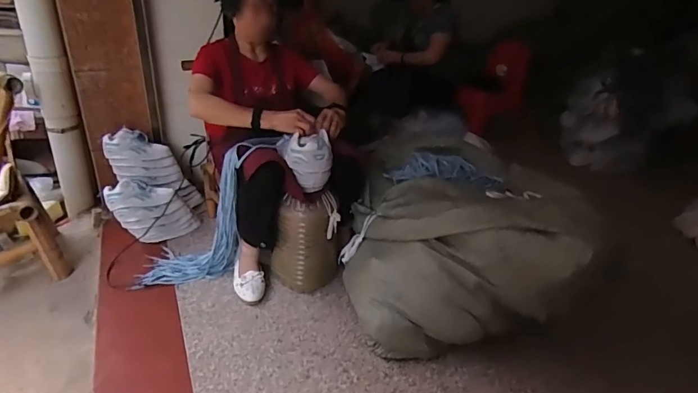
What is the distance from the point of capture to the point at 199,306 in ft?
4.205

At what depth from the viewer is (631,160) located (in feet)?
7.268

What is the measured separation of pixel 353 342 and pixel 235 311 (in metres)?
0.360

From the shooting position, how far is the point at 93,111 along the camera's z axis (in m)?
1.543

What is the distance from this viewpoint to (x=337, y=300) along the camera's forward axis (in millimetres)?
1341

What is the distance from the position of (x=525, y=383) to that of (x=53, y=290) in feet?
4.573

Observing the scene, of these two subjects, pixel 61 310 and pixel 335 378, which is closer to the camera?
pixel 335 378

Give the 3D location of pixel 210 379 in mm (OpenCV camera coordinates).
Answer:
(-343, 451, 1077)

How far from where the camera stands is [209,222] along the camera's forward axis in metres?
1.657

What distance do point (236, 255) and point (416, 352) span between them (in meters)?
0.643

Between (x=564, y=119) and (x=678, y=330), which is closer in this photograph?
(x=678, y=330)

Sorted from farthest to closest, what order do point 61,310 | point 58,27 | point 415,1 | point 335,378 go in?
point 415,1
point 58,27
point 61,310
point 335,378

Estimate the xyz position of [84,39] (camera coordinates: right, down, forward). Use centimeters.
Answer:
(-86.5, -51.2, 142.4)

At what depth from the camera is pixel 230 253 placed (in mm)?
1396

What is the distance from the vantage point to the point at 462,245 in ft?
3.485

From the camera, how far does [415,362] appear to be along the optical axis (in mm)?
1151

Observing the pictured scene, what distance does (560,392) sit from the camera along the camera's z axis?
111.4 centimetres

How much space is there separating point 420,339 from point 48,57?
4.800 ft

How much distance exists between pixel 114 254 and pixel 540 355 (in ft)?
4.409

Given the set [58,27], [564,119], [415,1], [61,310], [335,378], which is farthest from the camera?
[564,119]

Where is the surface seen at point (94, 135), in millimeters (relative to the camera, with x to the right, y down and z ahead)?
(-927, -222, 1587)

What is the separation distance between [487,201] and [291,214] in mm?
543

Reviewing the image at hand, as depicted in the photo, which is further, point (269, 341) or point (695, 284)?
point (695, 284)
